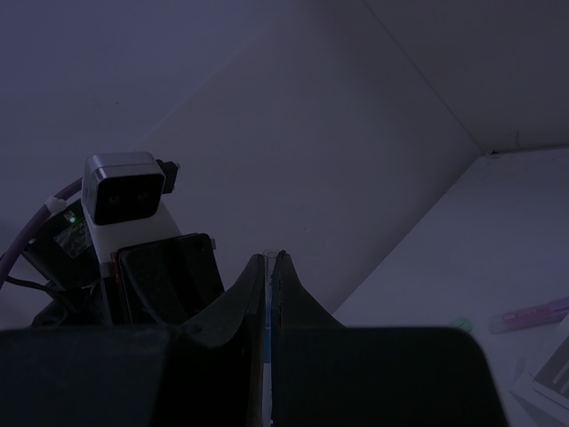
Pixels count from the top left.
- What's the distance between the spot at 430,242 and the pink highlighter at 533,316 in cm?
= 29.6
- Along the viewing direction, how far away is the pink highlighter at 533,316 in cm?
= 43.4
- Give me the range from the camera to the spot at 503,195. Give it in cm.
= 66.9
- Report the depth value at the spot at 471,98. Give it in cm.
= 77.4
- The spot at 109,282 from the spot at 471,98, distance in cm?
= 82.2
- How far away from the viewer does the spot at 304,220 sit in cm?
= 79.4
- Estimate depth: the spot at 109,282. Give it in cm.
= 21.6
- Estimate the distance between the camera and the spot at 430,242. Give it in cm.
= 72.1
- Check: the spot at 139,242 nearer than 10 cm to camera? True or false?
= false
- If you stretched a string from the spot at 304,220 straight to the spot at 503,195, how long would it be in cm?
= 40.0
